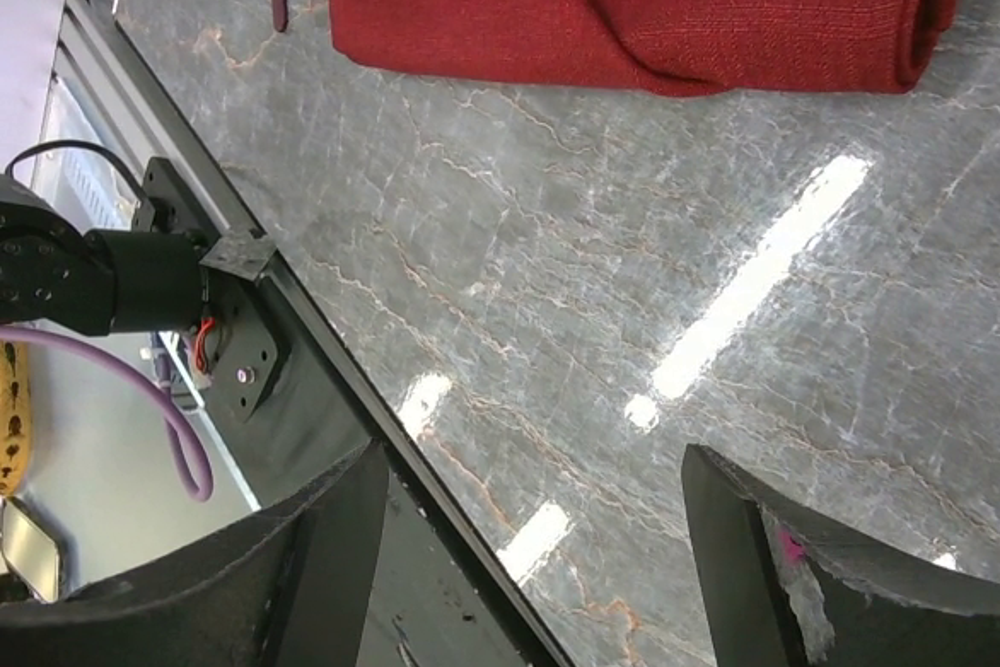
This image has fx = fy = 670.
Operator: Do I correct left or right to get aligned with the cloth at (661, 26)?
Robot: I'd say right.
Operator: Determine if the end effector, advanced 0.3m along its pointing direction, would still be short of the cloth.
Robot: No.
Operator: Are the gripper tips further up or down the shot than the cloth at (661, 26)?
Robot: In the shot, the gripper tips appear further down.
